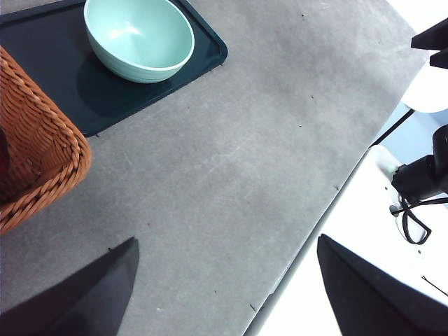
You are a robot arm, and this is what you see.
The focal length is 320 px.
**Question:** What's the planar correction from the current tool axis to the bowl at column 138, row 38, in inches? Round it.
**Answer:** The gripper should go 5 inches left and 3 inches up.

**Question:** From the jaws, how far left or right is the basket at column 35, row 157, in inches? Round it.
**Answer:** From here, 7 inches left.

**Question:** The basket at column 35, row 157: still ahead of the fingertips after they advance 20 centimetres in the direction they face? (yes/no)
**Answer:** No

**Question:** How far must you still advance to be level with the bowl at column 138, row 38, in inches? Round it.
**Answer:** The bowl at column 138, row 38 is 13 inches ahead.

